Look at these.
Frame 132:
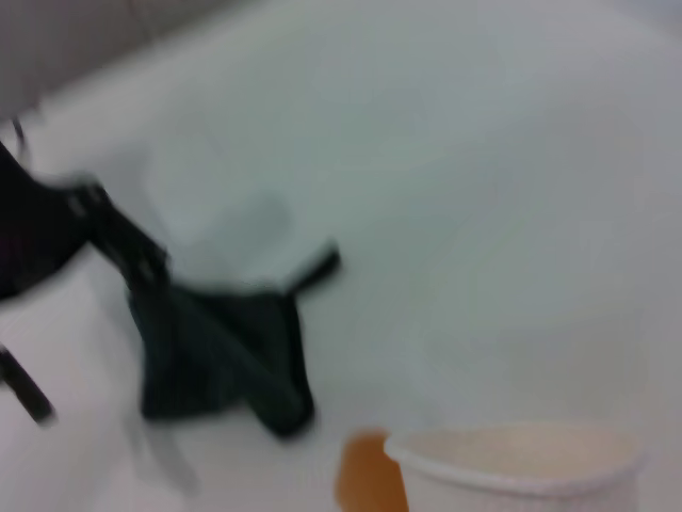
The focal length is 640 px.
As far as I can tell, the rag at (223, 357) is 35 cm from the camera.
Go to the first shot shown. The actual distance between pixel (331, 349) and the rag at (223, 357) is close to 7 cm.
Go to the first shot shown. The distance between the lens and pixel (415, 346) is 37 cm.
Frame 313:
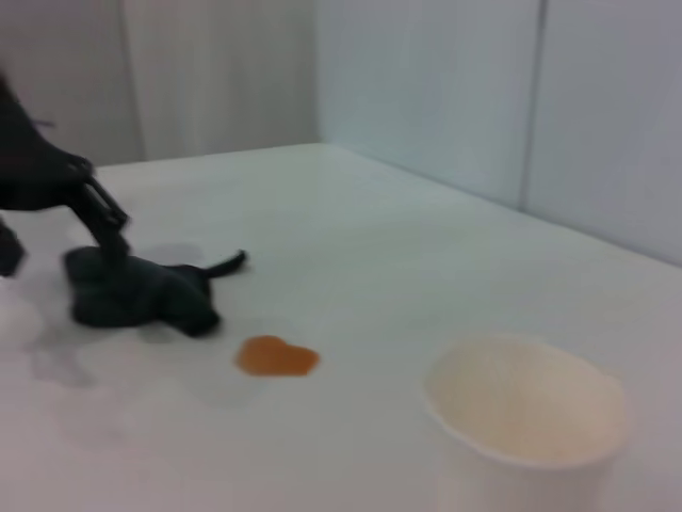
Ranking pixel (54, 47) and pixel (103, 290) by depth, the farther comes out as pixel (54, 47).
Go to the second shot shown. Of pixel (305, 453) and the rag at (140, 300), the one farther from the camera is the rag at (140, 300).
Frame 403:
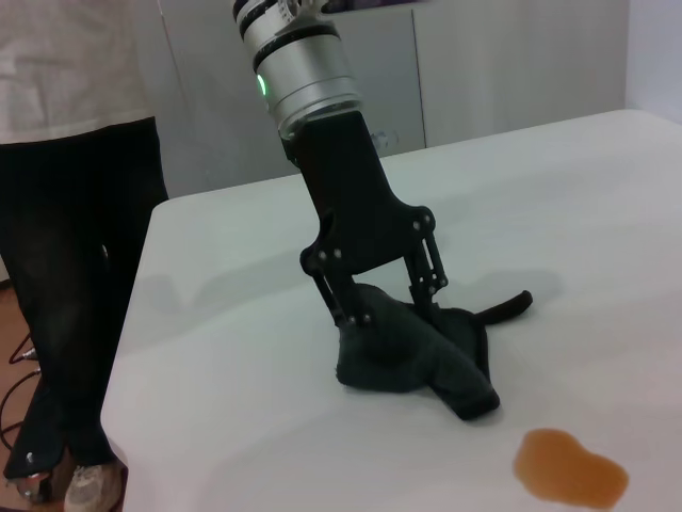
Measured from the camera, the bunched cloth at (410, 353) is 38 cm away.
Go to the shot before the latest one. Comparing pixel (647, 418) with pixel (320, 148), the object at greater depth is pixel (320, 148).
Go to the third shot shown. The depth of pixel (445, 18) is 164 cm.
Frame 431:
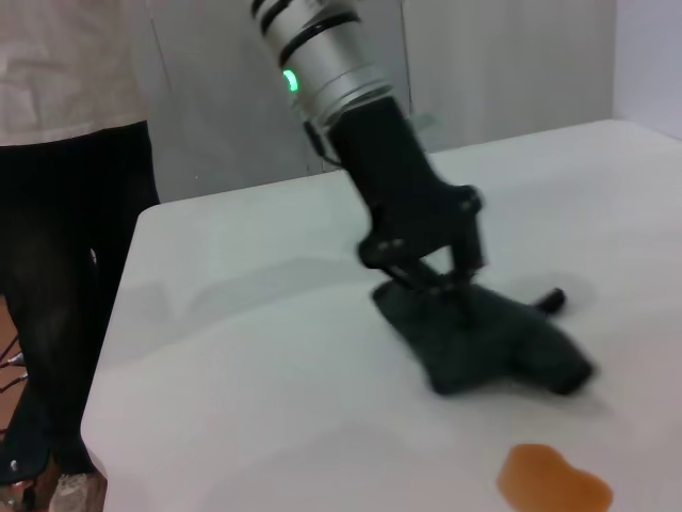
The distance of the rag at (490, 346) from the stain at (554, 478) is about 8 cm.
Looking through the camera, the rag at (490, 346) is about 37 cm away.
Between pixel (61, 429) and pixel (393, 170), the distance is 126 cm.
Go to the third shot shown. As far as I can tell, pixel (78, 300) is 126 cm from the camera.
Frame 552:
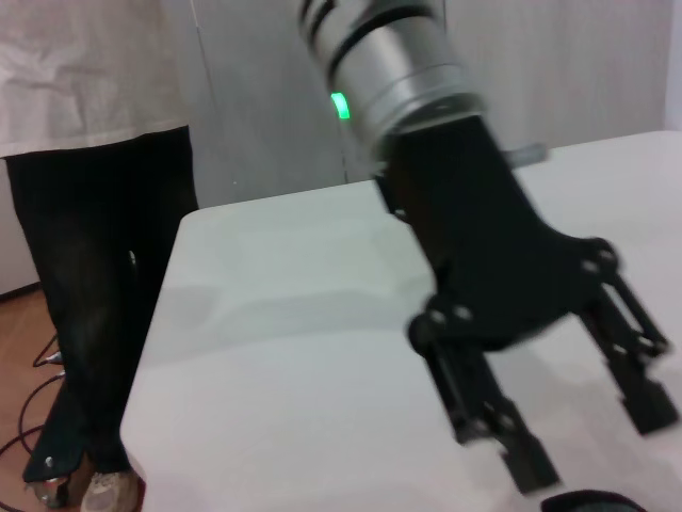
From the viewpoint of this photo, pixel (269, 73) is 191 cm away.
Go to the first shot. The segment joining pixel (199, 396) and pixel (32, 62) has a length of 145 cm.
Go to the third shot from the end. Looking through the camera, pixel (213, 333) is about 47 cm away.
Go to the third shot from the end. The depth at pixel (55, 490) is 148 cm.
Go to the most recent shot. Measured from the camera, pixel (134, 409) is 42 cm away.
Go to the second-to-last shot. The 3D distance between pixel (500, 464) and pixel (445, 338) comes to 8 cm.
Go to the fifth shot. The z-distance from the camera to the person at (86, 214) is 118 cm.
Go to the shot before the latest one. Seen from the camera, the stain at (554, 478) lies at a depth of 32 cm.
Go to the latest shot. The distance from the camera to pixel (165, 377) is 44 cm.
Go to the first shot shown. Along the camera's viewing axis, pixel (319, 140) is 53 cm out.
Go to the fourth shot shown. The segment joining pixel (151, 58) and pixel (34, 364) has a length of 96 cm.
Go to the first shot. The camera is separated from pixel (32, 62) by 153 cm.
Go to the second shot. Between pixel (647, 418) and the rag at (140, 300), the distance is 32 cm.
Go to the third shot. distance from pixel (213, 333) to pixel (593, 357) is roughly 26 cm
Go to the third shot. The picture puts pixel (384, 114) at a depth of 197 cm.
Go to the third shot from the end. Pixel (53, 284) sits 122 cm from the camera.
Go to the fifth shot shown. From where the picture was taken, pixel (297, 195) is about 73 cm away.
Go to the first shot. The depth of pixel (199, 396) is 35 cm.
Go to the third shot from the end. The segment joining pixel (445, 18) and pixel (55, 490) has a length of 146 cm.
